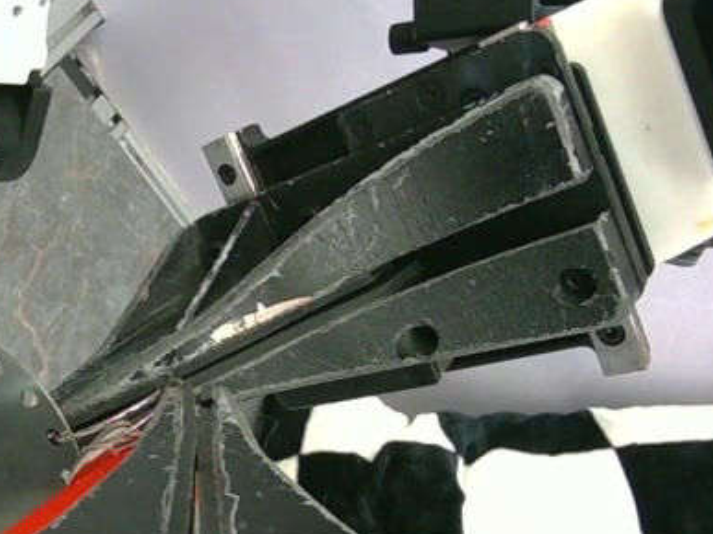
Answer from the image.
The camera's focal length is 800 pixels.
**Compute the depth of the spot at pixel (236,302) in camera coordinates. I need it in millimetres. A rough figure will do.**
Roughly 162 mm

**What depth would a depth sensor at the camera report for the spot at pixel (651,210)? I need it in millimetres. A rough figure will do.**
Roughly 179 mm

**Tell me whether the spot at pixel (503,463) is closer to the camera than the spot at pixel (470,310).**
No

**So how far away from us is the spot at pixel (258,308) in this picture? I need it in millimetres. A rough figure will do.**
Roughly 163 mm

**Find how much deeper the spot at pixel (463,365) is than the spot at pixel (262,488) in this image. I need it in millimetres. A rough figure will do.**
Roughly 104 mm

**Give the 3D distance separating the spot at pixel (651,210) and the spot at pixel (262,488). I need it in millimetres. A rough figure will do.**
Roughly 117 mm

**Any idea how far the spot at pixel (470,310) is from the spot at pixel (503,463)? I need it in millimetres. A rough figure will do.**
Roughly 541 mm

